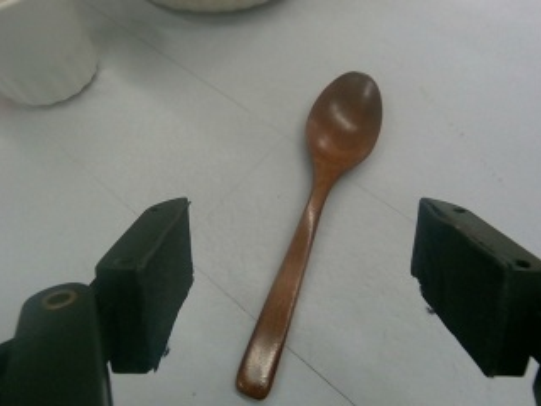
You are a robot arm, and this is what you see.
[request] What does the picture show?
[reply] A brown wooden spoon lies on a pale surface between two dark gripper jaws, with parts of white items at the top edge.
[request] How distant is the point at column 298, row 200 from the small white cup at column 17, row 46? Tell me briefly.
[reply] That's roughly 166 mm.
[request] Need depth of the small white cup at column 17, row 46 from the camera. Tell me briefly.
[reply] Maybe 186 mm.
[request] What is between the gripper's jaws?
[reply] a brown spoon
[request] Estimate the camera's range to the point at column 479, row 61. Tell me briefly.
[reply] It's 254 mm away.
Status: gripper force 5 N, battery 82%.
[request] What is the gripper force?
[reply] The gripper force is 5 N.
[request] Depth of the brown wooden spoon at column 310, row 220 from the viewer? Tell me briefly.
[reply] Roughly 187 mm.
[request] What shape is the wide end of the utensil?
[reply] It is a rounded oval.
